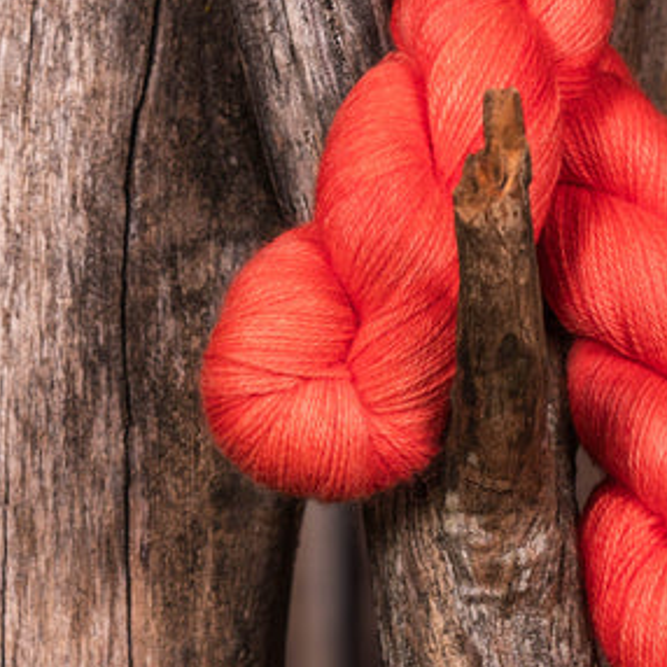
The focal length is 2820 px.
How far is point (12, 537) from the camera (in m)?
0.889
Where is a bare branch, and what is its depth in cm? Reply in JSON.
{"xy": [497, 320], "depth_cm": 77.1}
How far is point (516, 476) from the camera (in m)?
0.813
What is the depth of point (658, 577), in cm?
84.0
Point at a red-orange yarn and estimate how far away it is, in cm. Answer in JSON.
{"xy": [605, 274], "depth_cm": 85.3}
